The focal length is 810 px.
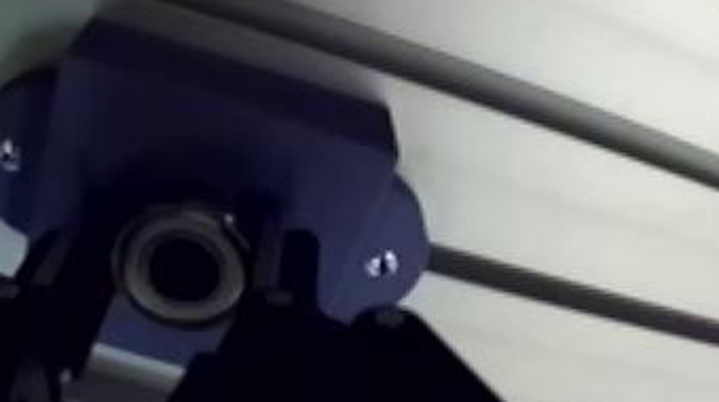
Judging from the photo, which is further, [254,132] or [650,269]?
[650,269]

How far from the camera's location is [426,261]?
0.735ft

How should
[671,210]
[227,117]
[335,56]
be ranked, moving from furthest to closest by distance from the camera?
[671,210], [335,56], [227,117]

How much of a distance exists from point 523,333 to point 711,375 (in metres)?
0.074

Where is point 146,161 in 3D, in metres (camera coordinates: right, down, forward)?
(-0.046, -0.008, 0.173)

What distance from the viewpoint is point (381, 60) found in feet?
0.637

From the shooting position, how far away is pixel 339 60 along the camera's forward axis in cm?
18.9

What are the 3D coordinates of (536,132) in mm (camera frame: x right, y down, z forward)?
(44, -17, 200)

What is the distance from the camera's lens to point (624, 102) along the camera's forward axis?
19.7cm

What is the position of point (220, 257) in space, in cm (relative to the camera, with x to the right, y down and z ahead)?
(-3.0, 1.2, 17.4)

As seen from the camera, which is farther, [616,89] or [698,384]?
[698,384]

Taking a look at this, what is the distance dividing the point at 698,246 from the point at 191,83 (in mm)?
150

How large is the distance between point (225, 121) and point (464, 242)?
0.256 feet

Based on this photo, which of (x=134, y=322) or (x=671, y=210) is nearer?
(x=134, y=322)

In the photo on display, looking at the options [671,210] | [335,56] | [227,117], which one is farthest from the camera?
[671,210]

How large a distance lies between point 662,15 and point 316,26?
0.280 feet

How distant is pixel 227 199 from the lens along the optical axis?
0.176 meters

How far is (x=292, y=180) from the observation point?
17.7cm

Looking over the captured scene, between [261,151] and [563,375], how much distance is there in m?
0.128

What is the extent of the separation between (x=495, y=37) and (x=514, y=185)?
0.136 feet

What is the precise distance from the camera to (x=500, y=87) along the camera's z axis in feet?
0.656

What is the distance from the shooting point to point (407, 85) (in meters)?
0.193

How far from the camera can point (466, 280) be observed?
226 mm
